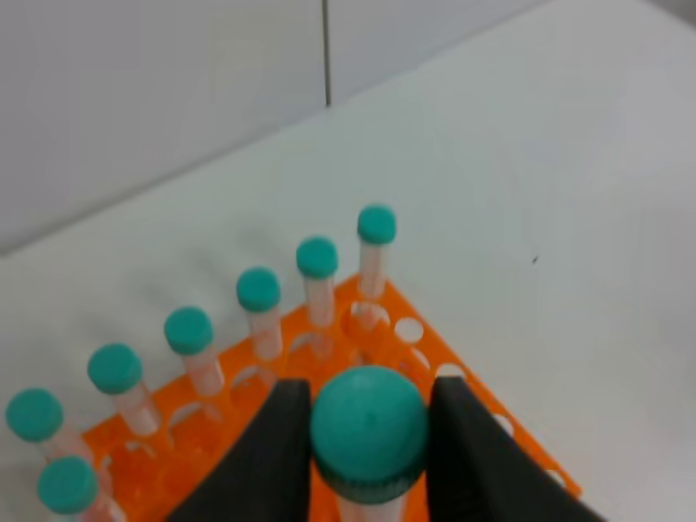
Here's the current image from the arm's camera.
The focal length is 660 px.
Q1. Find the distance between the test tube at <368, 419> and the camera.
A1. ~0.11 metres

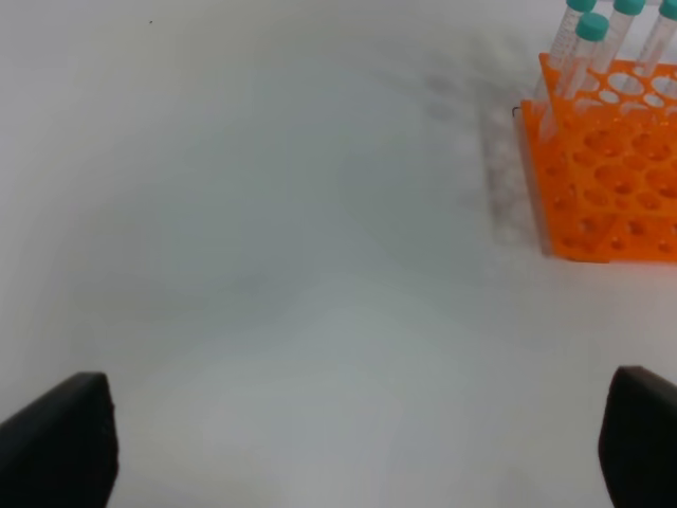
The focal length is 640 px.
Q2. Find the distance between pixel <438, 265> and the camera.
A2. ~0.46 metres

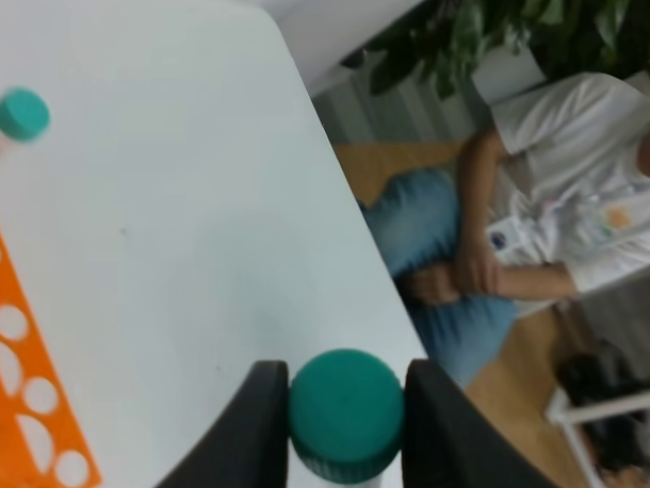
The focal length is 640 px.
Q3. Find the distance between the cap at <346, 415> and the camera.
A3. ~0.11 metres

